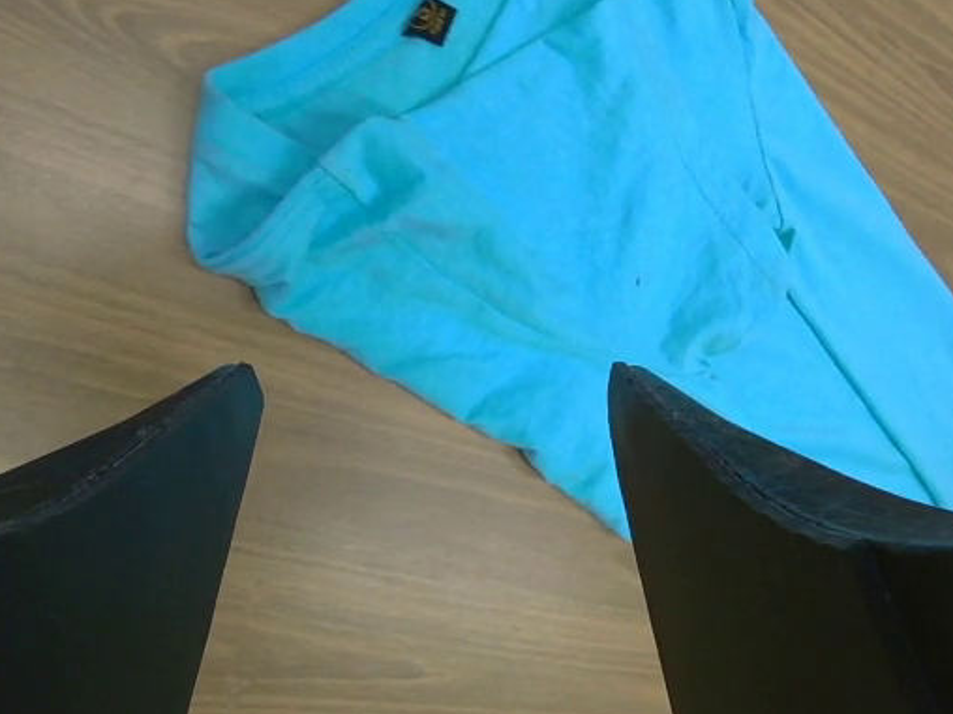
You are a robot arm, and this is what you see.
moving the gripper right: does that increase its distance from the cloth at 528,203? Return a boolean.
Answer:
False
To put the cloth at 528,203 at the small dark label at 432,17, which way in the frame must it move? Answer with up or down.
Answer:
Up
